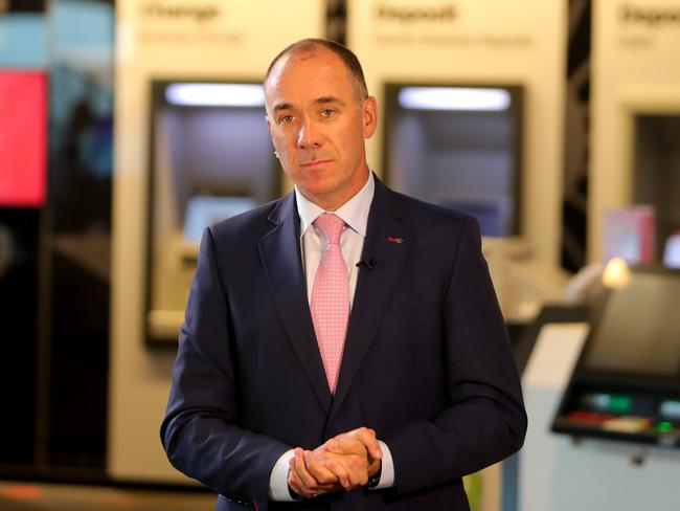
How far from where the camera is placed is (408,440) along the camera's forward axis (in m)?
3.19

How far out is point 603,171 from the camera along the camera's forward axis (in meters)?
12.1

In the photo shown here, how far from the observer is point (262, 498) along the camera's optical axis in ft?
10.6

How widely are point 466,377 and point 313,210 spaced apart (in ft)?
1.16

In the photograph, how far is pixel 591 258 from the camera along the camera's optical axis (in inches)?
476

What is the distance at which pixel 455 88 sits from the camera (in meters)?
12.1

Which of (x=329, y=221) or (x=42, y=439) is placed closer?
(x=329, y=221)

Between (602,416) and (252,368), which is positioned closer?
(252,368)

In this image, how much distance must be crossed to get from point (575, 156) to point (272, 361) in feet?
29.3

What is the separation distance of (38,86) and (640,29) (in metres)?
3.38

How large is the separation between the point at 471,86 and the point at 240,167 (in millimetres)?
1424

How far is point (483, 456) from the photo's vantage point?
129 inches

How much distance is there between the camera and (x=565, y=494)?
5.90 metres

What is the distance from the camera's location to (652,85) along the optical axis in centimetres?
1199

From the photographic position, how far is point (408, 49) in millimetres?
12302

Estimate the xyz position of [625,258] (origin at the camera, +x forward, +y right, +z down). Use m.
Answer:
(7.87, 0.97, 0.01)

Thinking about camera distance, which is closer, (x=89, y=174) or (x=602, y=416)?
(x=602, y=416)

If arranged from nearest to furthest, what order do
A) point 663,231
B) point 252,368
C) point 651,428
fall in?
point 252,368
point 651,428
point 663,231

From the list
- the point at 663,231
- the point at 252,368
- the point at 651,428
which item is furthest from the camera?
the point at 663,231

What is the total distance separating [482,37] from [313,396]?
357 inches

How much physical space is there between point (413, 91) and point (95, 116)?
1.87 m

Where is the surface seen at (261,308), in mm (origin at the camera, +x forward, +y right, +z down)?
(3339, -114, 76)

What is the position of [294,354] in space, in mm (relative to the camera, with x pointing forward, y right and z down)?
(3275, -64, 140)
